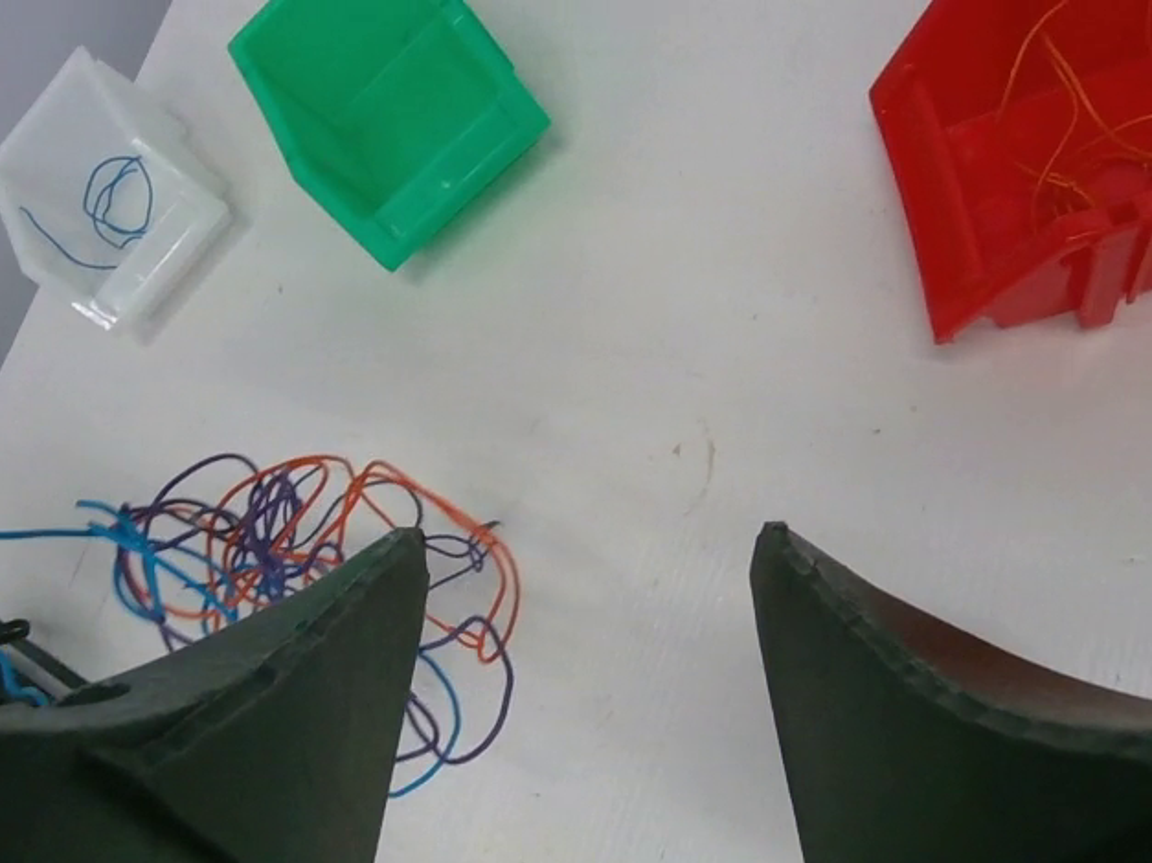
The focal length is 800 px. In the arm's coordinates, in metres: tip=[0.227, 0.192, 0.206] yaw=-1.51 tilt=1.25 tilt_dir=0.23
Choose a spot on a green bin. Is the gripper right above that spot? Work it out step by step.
Green bin: pixel (403, 111)
Going straight down, the gripper lands at: (810, 634)
Error right in the picture ≈ -0.227 m
Error up in the picture ≈ 0.337 m
Picture right, in the arm's axes = (cos(yaw), sin(yaw)) = (cos(-1.51), sin(-1.51)) = (0.061, -0.998)
Picture up, in the arm's axes = (-sin(yaw), cos(yaw)) = (0.998, 0.061)
Move = error right × picture right + error up × picture up = -0.227 × (0.061, -0.998) + 0.337 × (0.998, 0.061) = (0.322, 0.247) m
New position = tip + move = (0.227, 0.192) + (0.322, 0.247) = (0.549, 0.439) m
Distance to move = √(0.322² + 0.247²) = 0.406 m
Lined up (within 0.02 m)? 0.406 ≥ 0.02, so no
